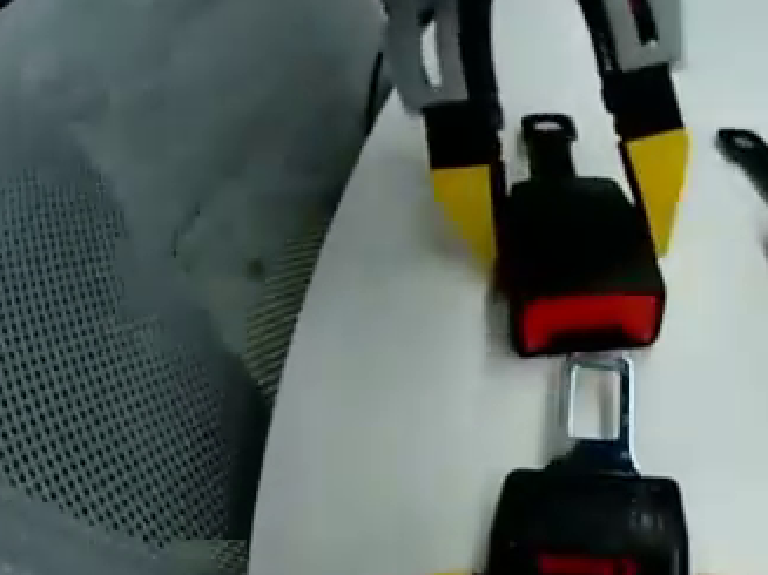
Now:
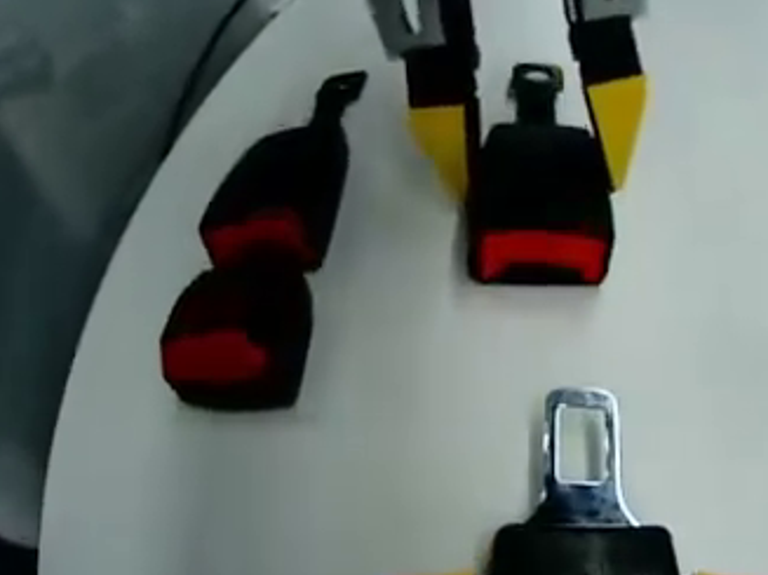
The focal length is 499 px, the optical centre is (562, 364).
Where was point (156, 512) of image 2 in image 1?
out of view
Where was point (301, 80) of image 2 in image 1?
hidden
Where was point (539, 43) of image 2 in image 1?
[731, 97]
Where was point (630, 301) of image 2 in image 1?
out of view
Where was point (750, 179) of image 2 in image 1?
out of view
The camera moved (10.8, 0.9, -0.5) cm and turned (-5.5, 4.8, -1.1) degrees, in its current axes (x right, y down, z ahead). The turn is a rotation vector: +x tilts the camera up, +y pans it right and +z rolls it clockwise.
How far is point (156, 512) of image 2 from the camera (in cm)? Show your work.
Same point in image 1: out of view, so can't triangulate
Depth: about 12.7 cm
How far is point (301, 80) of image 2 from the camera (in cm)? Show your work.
Same point in image 1: hidden, so can't triangulate
Depth: about 24.7 cm
